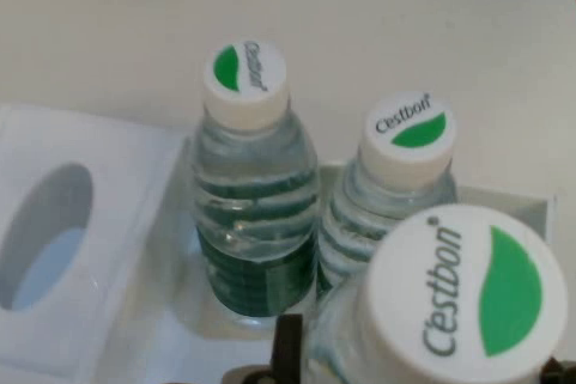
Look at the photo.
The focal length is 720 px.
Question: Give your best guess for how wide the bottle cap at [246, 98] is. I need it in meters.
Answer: 0.030 m

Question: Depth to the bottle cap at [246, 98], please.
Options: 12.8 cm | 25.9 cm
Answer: 25.9 cm

